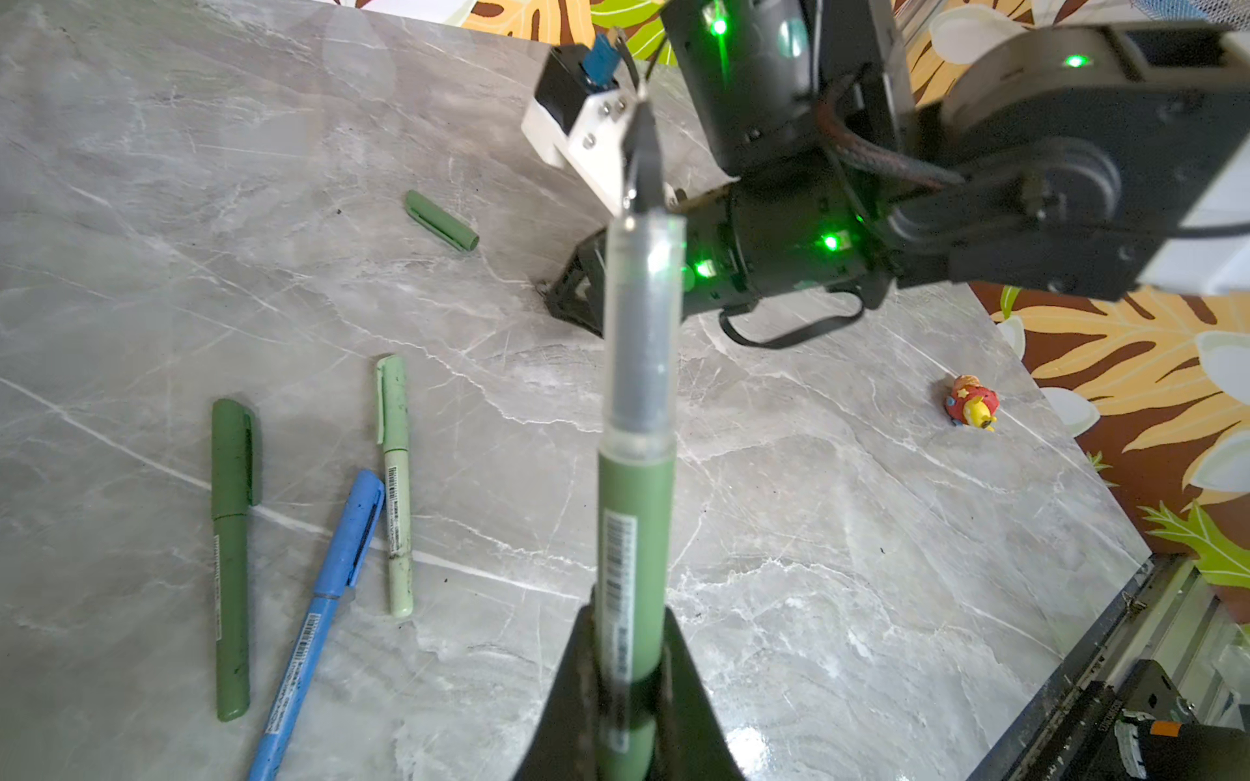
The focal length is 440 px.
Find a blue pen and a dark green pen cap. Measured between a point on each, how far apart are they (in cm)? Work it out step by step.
Blue pen: at (349, 546), depth ≈ 22.0 cm
Dark green pen cap: at (236, 437), depth ≈ 22.3 cm
Offset in the image plane ≈ 7.8 cm
Depth offset = 22.3 - 22.0 = 0.3 cm
Total distance = sqrt(offset in the image plane^2 + depth offset^2) = sqrt(7.8^2 + 0.3^2) = 7.8 cm
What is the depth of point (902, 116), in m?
0.157
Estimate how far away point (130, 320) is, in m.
0.236
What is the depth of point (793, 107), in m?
0.156
